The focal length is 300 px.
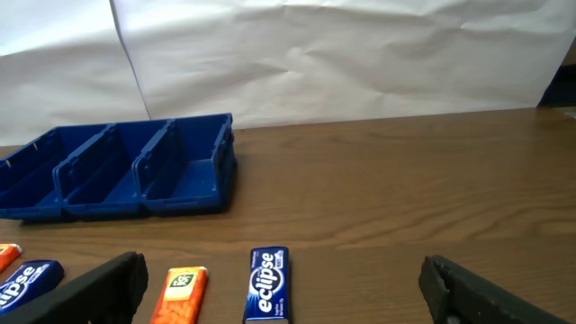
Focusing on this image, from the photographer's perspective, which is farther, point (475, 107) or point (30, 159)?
point (475, 107)

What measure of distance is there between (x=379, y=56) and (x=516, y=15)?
0.240m

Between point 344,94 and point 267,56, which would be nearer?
point 267,56

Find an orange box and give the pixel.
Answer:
[180,292]

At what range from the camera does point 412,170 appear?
444 mm

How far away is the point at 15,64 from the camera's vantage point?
0.532 metres

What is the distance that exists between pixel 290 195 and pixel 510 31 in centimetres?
50.1

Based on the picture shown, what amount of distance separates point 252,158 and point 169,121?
0.146 m

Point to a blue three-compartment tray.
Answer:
(180, 191)

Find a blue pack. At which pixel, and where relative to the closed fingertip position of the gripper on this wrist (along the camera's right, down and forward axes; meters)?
[268, 283], offset (-0.016, 0.077, 0.166)

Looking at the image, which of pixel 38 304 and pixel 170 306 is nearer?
pixel 38 304

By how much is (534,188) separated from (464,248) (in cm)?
16.8

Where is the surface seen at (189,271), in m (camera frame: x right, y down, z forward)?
(-0.096, 0.105, 0.291)

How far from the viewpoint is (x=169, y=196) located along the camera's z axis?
42.1cm

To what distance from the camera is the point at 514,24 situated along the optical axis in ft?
1.705

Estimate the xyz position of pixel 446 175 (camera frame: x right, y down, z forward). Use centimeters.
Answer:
(23.2, 1.6, 42.5)

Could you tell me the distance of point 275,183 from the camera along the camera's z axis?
17.43 inches

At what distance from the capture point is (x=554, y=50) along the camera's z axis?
1.784 feet

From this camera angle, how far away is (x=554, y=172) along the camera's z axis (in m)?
0.412

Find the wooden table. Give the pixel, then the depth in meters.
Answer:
(406, 180), 0.422 meters

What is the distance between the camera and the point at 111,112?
1.907 ft
